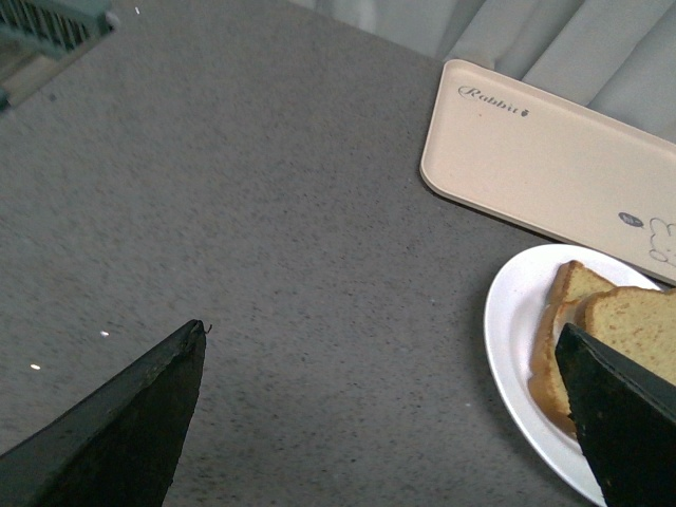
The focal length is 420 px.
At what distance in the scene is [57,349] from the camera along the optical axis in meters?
0.269

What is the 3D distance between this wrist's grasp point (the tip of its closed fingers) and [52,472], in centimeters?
6.6

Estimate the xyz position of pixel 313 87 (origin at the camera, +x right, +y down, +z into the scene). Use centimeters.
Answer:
(-2.8, -20.0, 48.6)

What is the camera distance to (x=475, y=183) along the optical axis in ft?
1.488

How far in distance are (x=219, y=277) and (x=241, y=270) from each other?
0.70 inches

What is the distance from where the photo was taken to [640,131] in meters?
0.583

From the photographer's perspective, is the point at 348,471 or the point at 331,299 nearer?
the point at 348,471

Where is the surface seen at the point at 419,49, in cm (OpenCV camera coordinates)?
(11.5, -29.3, 58.3)

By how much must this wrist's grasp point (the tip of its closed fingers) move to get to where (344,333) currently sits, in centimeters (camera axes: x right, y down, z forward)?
(-0.3, 3.5, 22.1)

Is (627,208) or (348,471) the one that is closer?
(348,471)

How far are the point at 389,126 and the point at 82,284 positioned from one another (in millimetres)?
344

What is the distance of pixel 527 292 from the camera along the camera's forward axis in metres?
0.366

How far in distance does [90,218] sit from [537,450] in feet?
1.208

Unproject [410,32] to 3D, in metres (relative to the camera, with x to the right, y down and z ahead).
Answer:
(0.099, -0.309, 0.568)

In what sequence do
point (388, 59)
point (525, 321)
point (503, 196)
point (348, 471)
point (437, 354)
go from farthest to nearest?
point (388, 59), point (503, 196), point (525, 321), point (437, 354), point (348, 471)

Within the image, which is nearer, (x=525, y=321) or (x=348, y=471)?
(x=348, y=471)

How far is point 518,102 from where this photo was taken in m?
0.570

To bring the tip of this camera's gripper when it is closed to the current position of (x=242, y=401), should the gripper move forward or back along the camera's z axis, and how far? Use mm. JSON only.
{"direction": "forward", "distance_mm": 176}

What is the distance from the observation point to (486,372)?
1.099 ft

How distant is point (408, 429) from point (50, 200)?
0.323 metres

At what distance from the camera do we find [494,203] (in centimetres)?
44.4

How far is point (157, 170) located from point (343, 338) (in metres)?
0.218

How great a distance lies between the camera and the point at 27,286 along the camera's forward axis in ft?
0.939

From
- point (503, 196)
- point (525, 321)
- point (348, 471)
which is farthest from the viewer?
point (503, 196)

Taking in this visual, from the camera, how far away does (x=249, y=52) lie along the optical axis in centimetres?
49.5

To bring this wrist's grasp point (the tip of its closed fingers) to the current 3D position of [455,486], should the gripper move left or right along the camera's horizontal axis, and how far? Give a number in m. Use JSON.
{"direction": "right", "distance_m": 0.071}

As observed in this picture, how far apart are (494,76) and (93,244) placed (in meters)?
0.535
